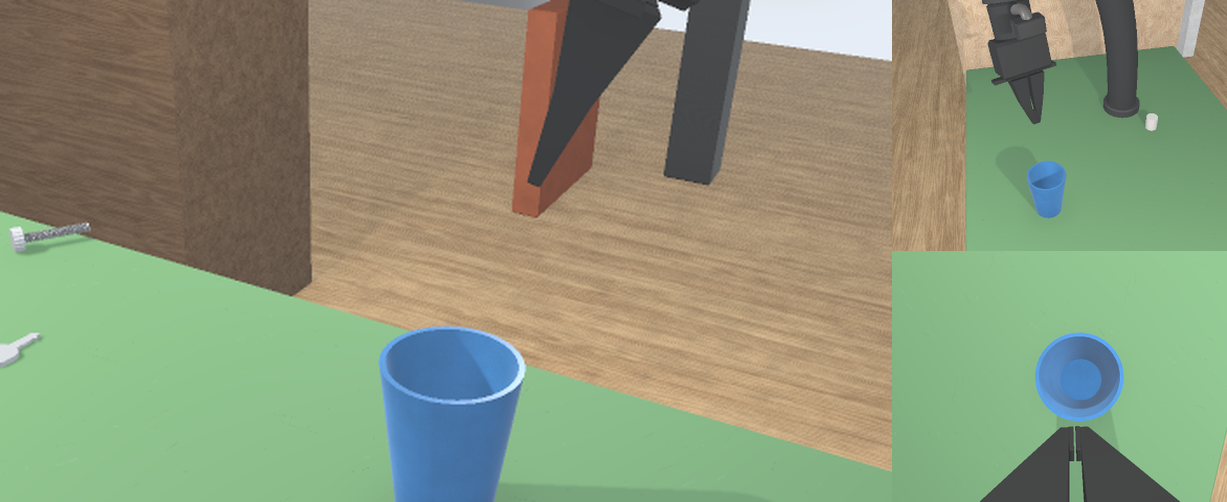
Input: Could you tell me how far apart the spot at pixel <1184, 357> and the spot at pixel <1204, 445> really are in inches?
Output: 3.6
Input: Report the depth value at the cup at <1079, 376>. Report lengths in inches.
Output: 13.9
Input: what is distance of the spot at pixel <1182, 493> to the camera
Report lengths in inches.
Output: 13.6
